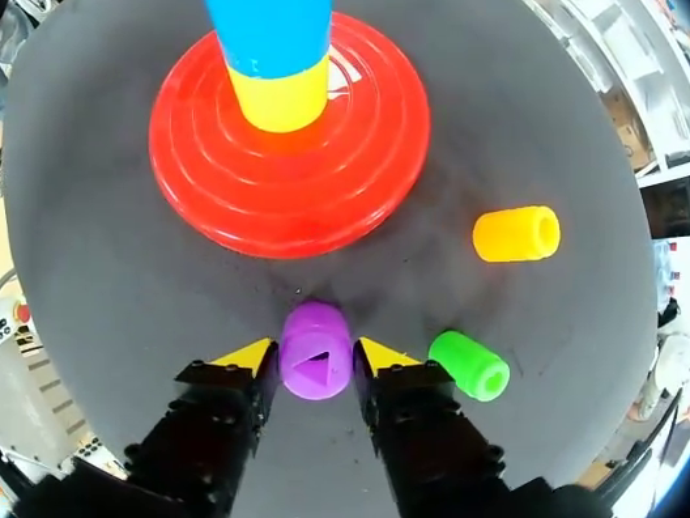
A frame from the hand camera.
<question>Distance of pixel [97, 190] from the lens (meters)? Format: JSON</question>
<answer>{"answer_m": 0.136}</answer>
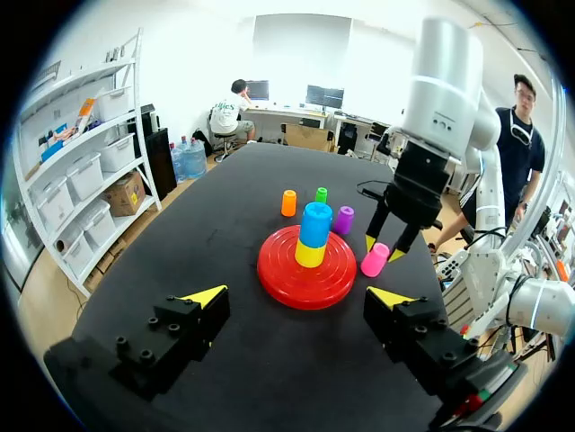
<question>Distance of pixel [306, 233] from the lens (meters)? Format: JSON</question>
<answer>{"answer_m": 0.263}</answer>
